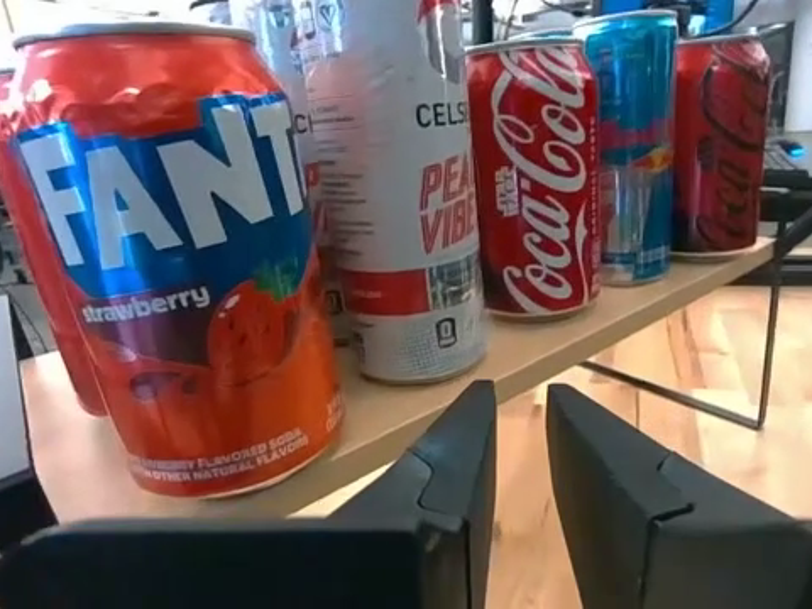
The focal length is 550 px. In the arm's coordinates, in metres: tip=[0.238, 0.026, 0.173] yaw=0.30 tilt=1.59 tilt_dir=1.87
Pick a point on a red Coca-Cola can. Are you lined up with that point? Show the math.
Red Coca-Cola can: at (533, 176)
Going straight down, the gripper lands: below the image
Offset right in the image ~ 0.017 m
Offset up in the image ~ 0.138 m
Image right, in the arm's axes = (cos(yaw), sin(yaw)) = (cos(0.30), sin(0.30)) = (0.955, 0.296)
Image up, in the arm's axes = (-sin(yaw), cos(yaw)) = (-0.296, 0.955)
Move = offset right * image right + offset up * image up = 0.017 * (0.955, 0.296) + 0.138 * (-0.296, 0.955) = (-0.025, 0.137) m
Target = tip + move = (0.238, 0.026) + (-0.025, 0.137) = (0.213, 0.163) m
Length of the move = sqrt((-0.025)**2 + 0.137**2) = 0.139 m
Lined up (within 0.02 m)? 0.139 >= 0.02, so no
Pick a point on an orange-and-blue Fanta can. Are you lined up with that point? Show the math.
Orange-and-blue Fanta can: at (181, 261)
Going straight down, the gripper lands: below the image
Offset right in the image ~ -0.078 m
Offset up in the image ~ 0.028 m
Image right, in the arm's axes = (cos(yaw), sin(yaw)) = (cos(0.30), sin(0.30)) = (0.955, 0.296)
Image up, in the arm's axes = (-sin(yaw), cos(yaw)) = (-0.296, 0.955)
Move = offset right * image right + offset up * image up = -0.078 * (0.955, 0.296) + 0.028 * (-0.296, 0.955) = (-0.083, 0.004) m
Target = tip + move = (0.238, 0.026) + (-0.083, 0.004) = (0.155, 0.030) m
Length of the move = sqrt((-0.083)**2 + 0.004**2) = 0.083 m
Lined up (within 0.02 m)? 0.083 >= 0.02, so no
